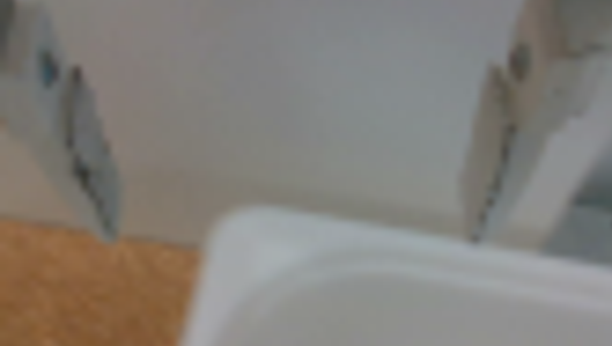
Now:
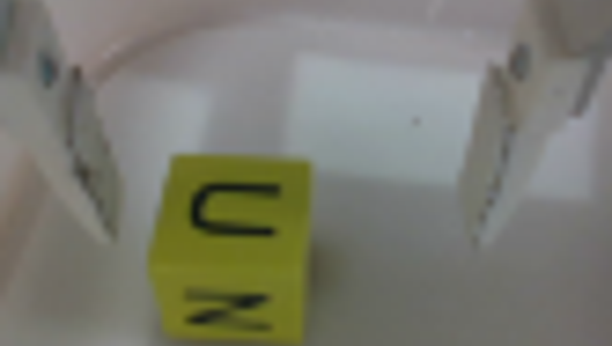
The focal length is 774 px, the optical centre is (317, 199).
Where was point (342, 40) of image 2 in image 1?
out of view
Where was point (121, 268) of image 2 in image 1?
out of view
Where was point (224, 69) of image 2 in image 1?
out of view
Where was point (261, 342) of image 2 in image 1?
out of view
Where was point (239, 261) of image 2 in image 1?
out of view
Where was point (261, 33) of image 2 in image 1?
out of view
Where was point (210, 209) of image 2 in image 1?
out of view
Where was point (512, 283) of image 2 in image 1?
out of view
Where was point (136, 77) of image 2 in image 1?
out of view
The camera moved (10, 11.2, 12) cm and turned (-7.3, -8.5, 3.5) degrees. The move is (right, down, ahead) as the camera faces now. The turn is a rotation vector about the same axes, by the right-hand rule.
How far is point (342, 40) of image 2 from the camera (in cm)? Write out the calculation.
Same point in image 1: out of view, so can't triangulate
Depth ≈ 27.1 cm
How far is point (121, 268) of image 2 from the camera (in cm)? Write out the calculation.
Same point in image 1: out of view, so can't triangulate
Depth ≈ 21.2 cm
